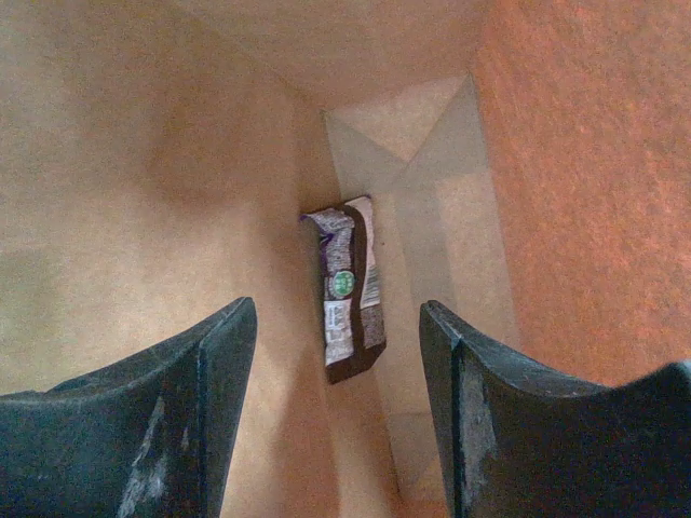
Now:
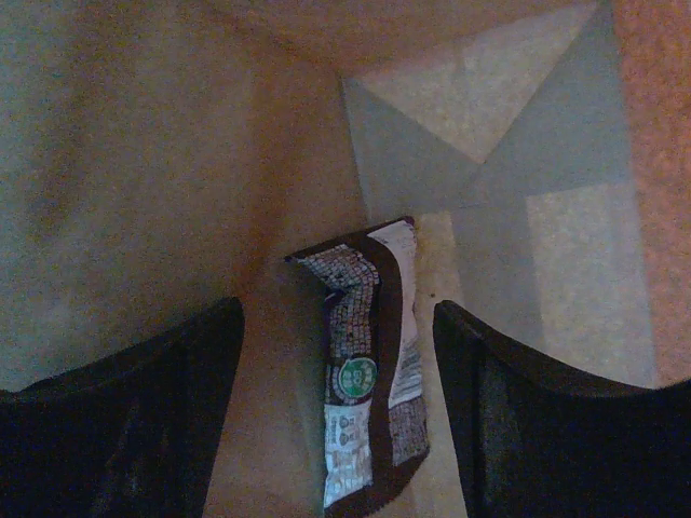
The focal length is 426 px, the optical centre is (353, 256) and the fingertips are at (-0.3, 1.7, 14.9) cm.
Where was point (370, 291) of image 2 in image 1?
[349, 231]
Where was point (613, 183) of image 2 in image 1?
[480, 172]
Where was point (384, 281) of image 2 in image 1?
[357, 226]
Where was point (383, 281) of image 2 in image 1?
[357, 226]
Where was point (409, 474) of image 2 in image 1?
[374, 357]
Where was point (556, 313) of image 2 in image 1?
[455, 249]
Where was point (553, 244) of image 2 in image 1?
[450, 208]
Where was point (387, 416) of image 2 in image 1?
[359, 313]
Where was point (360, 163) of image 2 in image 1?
[336, 161]
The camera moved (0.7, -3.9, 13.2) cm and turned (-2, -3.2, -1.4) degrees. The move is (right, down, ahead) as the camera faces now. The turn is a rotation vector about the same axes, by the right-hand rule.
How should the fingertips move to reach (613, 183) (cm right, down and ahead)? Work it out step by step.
In image 1: (480, 172)
Lens distortion: small
With the camera's turn undone = (480, 172) rotated by (2, 3.2, 1.4) degrees = (510, 158)
Shift in x = 510 - 613 = -103 px
Pixels from centre = 510 - 353 = 157 px
Depth = (focal length * move right - pixels from centre * move ahead) / shift = (426 * 0.7 - 157 * 13.2) / (-103) = (298.2 - 2072.4) / (-103) = -1774.2 / (-103) = 17.2 cm
Right of the camera = (x - centre x) * depth / focal length = (613 - 353) * 17.2 / 426 = 10.5 cm
Down from the camera = (y - centre y) * depth / focal length = (183 - 256) * 17.2 / 426 = -2.9 cm
From the fingertips = (right, down, depth) - fingertips = (10.5, -2.9, 17.2) - (-0.3, 1.7, 14.9) = (10.8, -4.6, 2.3) cm
Between the fingers? no
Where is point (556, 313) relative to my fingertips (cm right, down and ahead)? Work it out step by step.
In image 1: (455, 249)
Lens distortion: small
With the camera's turn undone = (455, 249) rotated by (2, 3.2, 1.4) degrees = (481, 237)
Shift in y = 237 - 313 = -76 px
Pixels from centre = 237 - 256 = -19 px
Depth = (focal length * move down - pixels from centre * move ahead) / shift = (426 * (-3.9) - (-19) * 13.2) / (-76) = (-1661.4 - (-250.8)) / (-76) = -1410.6 / (-76) = 18.6 cm
Right of the camera = (x - centre x) * depth / focal length = (556 - 353) * 18.6 / 426 = 8.9 cm
Down from the camera = (y - centre y) * depth / focal length = (313 - 256) * 18.6 / 426 = 2.5 cm
From the fingertips = (right, down, depth) - fingertips = (8.9, 2.5, 18.6) - (-0.3, 1.7, 14.9) = (9.2, 0.8, 3.7) cm
Between the fingers? no
